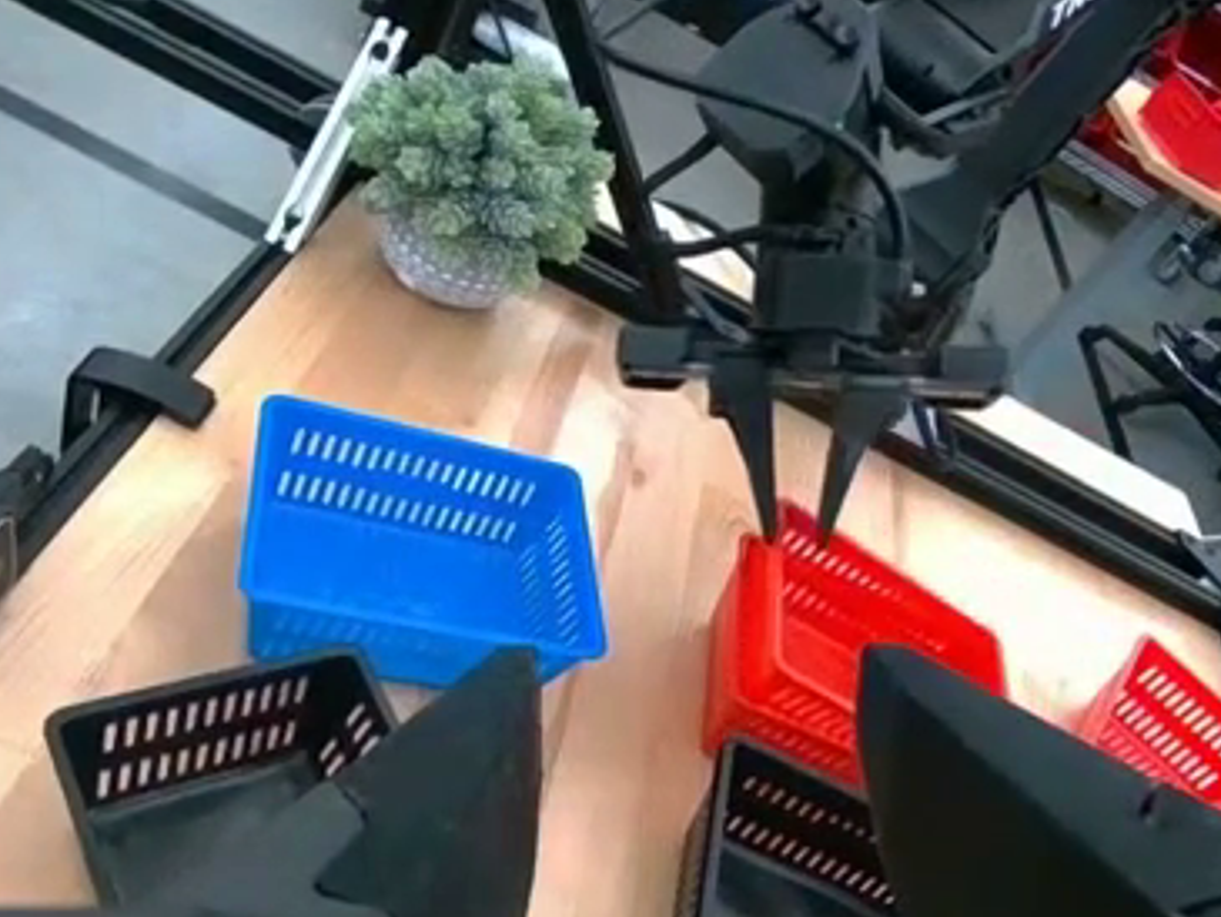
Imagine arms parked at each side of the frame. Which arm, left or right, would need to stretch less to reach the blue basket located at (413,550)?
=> left
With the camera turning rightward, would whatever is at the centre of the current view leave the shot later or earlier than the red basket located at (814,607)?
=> earlier
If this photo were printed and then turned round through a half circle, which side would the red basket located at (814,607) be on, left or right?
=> left
